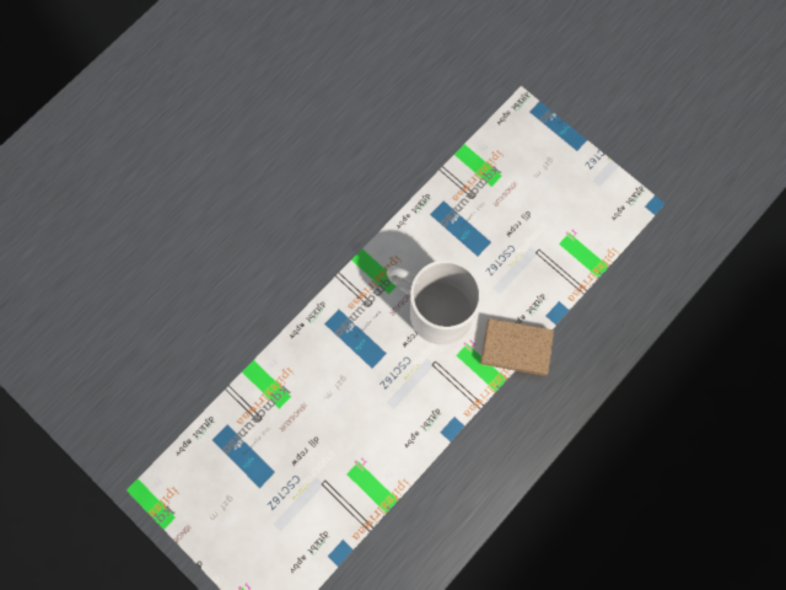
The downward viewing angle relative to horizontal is 77 deg.
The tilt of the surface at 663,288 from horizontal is 0 deg.
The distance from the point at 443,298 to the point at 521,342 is 4.2 in.
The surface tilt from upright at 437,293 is 89 deg.
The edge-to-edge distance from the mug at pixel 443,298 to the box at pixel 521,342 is 0.7 in.
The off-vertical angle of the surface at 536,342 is 90 deg.
